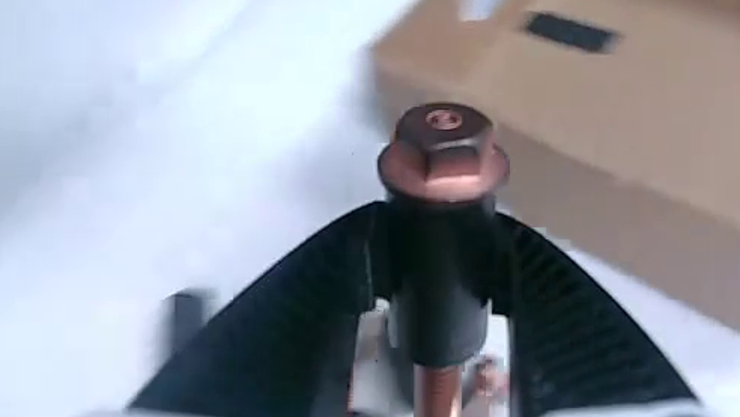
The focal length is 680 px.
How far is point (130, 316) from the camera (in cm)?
27.8
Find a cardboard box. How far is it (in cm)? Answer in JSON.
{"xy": [688, 39], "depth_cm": 33.5}
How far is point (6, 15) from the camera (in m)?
0.422
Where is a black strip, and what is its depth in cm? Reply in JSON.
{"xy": [548, 26], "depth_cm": 35.8}
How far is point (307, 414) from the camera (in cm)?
7.9
